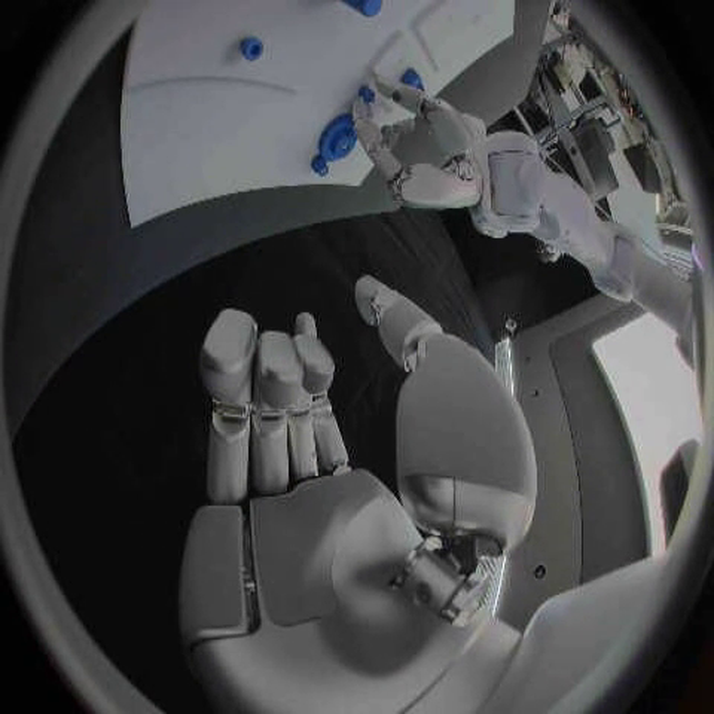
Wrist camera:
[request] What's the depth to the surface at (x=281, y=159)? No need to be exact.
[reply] 19 centimeters.
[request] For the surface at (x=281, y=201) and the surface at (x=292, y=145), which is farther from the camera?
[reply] The surface at (x=281, y=201).
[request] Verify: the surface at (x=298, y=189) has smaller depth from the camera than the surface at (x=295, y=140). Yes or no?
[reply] No.
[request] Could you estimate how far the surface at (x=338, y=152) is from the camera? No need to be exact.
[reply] 21 centimeters.
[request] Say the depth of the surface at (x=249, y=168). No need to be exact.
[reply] 17 centimeters.
